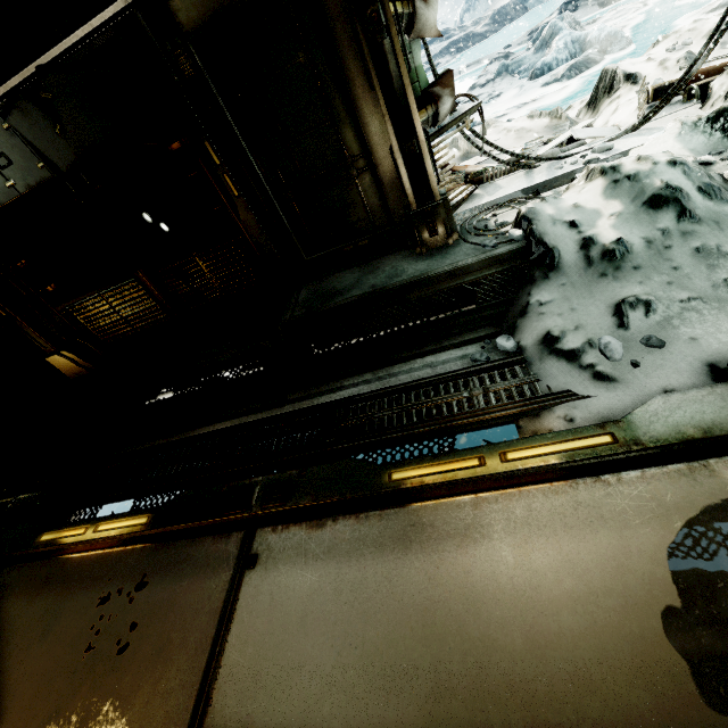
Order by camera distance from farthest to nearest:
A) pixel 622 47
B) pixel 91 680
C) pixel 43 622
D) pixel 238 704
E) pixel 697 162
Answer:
pixel 622 47 > pixel 697 162 > pixel 43 622 > pixel 91 680 > pixel 238 704

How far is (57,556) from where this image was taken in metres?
3.32

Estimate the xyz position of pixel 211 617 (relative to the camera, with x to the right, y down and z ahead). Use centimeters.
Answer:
(-98, 163, 234)

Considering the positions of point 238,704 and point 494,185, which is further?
point 494,185

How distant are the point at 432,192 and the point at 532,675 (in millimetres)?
3790

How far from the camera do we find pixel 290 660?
1.99 meters

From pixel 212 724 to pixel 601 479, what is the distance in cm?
247

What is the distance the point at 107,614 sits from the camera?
8.73ft

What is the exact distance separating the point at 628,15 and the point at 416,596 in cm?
2151

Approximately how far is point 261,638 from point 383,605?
77 centimetres

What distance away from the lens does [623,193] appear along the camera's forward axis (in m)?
2.95

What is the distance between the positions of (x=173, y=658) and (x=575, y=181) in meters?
4.86

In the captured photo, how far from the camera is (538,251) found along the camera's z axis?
10.3ft

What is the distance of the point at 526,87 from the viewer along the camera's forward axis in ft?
38.8

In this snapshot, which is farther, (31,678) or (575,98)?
(575,98)

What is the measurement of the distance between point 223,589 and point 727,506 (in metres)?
2.89

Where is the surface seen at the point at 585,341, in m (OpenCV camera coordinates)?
(1.56, -0.16, 2.56)

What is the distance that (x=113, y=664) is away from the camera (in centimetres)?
236

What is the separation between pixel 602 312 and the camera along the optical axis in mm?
2646

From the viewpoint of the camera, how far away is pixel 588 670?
1529 millimetres

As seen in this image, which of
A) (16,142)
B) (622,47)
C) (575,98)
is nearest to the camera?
(16,142)

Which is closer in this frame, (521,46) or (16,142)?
(16,142)

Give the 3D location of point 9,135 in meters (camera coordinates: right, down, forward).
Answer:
(-3.57, -2.30, 3.67)
